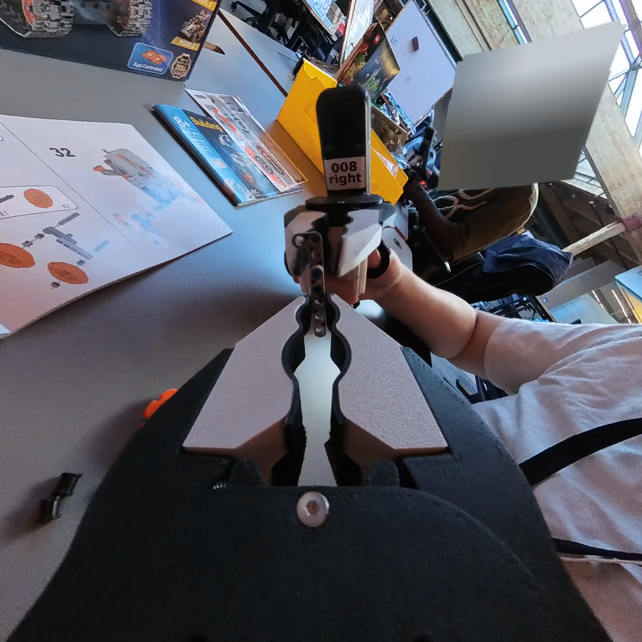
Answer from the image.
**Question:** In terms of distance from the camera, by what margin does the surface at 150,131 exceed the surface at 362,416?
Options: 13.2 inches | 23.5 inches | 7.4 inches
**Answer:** 7.4 inches

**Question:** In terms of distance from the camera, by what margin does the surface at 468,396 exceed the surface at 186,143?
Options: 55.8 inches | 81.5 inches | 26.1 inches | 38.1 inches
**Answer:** 81.5 inches

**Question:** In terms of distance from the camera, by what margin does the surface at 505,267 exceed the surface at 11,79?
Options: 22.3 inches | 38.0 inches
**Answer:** 38.0 inches

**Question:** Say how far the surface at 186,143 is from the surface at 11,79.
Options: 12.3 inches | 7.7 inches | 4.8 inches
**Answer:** 4.8 inches

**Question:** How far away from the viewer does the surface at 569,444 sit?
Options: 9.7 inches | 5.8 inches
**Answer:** 9.7 inches

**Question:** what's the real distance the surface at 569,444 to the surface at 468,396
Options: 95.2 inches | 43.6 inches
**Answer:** 95.2 inches

